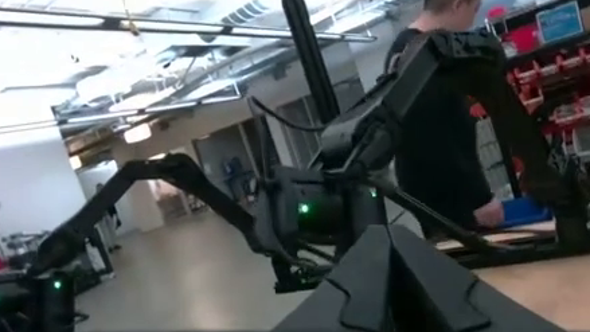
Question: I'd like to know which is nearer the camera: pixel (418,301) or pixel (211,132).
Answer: Pixel (418,301)

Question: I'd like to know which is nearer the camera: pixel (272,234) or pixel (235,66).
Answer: Pixel (272,234)

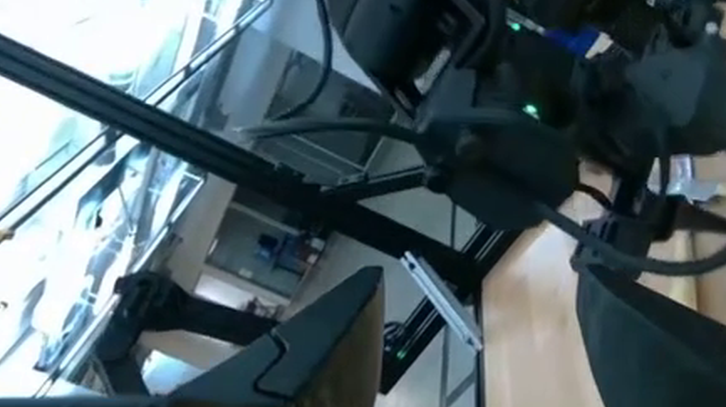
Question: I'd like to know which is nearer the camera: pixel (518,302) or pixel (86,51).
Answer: Pixel (518,302)

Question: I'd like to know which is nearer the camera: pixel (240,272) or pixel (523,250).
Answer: Pixel (523,250)

